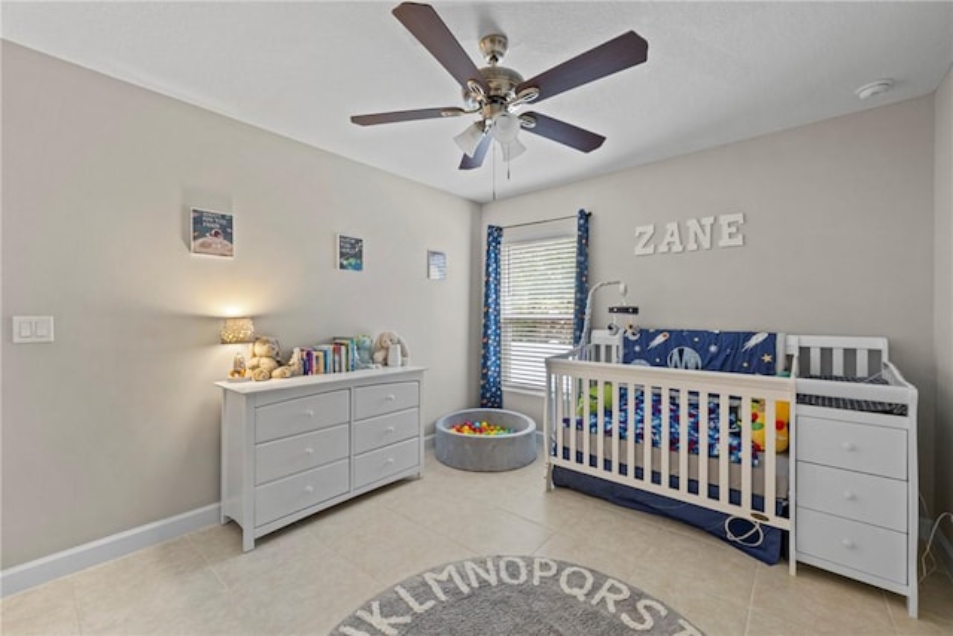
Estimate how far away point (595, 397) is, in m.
2.70
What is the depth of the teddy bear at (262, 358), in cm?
240.4
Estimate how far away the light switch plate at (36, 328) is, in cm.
178.8
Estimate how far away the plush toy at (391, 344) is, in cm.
308.8
